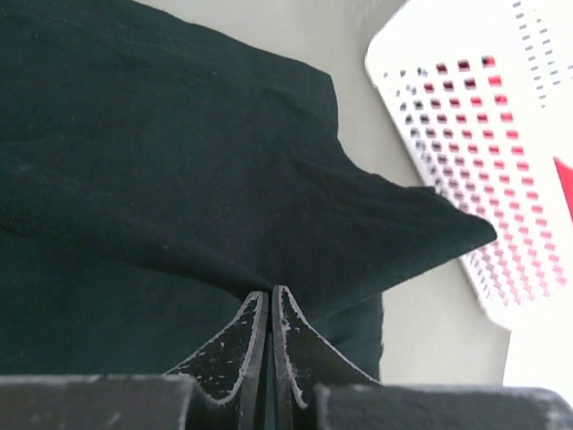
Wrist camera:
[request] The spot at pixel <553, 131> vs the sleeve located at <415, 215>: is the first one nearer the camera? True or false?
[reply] false
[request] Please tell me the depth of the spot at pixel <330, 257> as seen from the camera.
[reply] 22.3 centimeters
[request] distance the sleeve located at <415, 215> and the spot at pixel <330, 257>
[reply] 5.9 centimeters
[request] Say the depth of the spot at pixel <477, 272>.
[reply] 35.6 centimeters
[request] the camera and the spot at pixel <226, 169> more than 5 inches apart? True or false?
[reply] true
